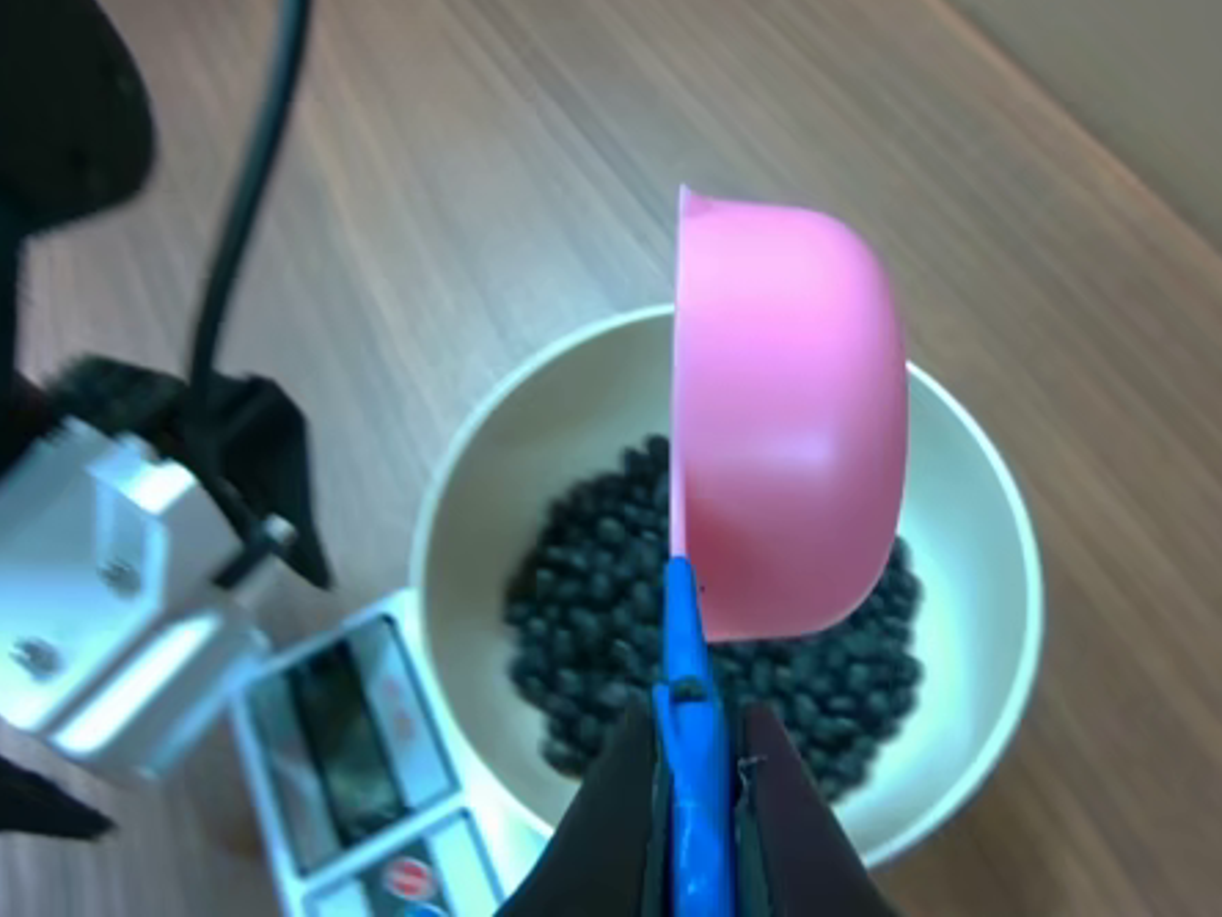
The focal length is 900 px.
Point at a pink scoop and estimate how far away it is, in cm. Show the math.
Pixel: (788, 397)
Endpoints: (672, 415), (906, 415)
Apparent size = 906 - 672 = 234 px
Actual size ≈ 3.3 cm
Distance from the camera = focal length × actual size / apparent size = 900 × 3.3 / 234 = 12.7 cm
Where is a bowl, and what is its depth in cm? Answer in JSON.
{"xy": [582, 403], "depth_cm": 29.1}
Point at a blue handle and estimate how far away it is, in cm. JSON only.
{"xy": [703, 769], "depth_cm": 7.6}
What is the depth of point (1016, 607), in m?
0.24
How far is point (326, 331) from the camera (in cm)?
40.3
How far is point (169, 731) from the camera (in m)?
0.19
